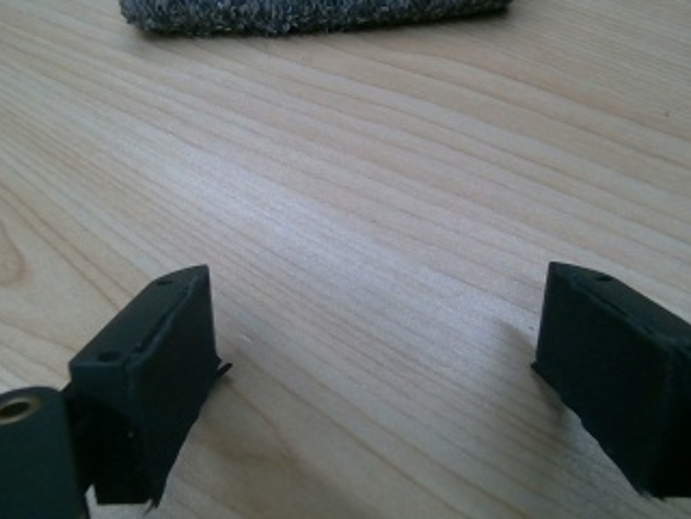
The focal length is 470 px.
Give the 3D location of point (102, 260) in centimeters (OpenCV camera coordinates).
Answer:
(-6.2, 0.0, 11.8)

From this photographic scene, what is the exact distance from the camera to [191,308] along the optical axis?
0.254 ft

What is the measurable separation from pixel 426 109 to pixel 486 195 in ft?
0.118

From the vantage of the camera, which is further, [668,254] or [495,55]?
[495,55]

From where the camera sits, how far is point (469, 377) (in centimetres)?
10.5

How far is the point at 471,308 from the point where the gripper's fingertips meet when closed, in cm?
2.4

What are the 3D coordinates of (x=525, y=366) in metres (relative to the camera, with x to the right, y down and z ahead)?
(0.041, 0.024, 0.106)

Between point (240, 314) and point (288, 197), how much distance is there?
0.117 ft

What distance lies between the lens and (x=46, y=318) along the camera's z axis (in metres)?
0.110

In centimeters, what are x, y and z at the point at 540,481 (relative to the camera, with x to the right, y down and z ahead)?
(3.9, 4.5, 9.5)

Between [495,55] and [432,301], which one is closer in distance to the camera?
[432,301]

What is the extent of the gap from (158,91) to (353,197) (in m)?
0.074

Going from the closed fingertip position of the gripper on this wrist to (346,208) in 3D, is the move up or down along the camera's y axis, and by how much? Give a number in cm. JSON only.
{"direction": "up", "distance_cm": 2.0}

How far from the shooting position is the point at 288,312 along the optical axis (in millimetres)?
112

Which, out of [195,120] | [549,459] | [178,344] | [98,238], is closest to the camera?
[178,344]

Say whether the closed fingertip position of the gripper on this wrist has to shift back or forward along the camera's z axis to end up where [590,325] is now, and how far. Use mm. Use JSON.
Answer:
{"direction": "back", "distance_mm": 37}

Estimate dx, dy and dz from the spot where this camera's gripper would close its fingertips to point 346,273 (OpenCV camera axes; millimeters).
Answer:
(-7, -3, 5)

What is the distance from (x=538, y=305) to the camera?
11.4 centimetres

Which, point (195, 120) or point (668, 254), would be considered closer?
point (668, 254)

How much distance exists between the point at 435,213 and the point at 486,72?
0.060 meters

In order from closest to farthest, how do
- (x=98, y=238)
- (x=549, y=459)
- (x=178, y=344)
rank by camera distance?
1. (x=178, y=344)
2. (x=549, y=459)
3. (x=98, y=238)

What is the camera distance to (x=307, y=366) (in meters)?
0.105

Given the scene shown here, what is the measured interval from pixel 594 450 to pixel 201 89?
145 millimetres

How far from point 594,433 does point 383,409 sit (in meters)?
0.041

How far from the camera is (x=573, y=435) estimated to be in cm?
9.9

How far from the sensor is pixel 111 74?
0.498 feet

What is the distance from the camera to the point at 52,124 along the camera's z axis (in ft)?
0.462
